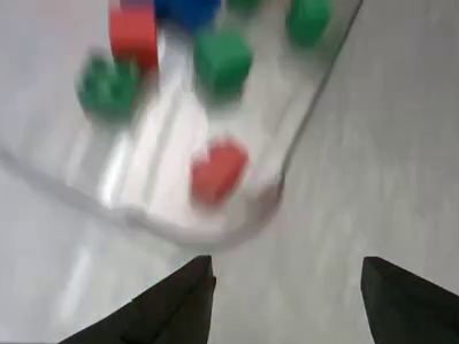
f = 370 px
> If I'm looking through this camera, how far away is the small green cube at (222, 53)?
Approx. 25cm
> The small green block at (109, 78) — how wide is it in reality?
Approx. 4cm
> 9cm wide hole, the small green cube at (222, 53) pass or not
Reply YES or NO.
YES
